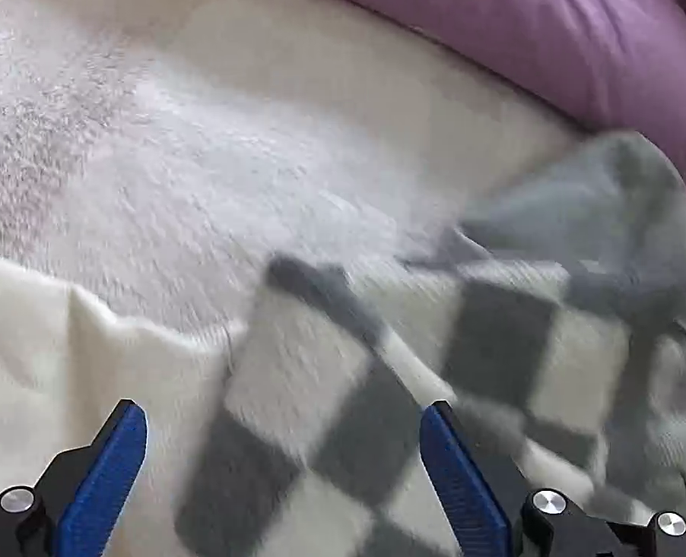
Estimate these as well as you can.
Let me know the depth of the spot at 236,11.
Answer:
approximately 22.3cm
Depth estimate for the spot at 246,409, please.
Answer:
approximately 15.5cm
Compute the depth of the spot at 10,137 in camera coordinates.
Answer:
approximately 17.0cm
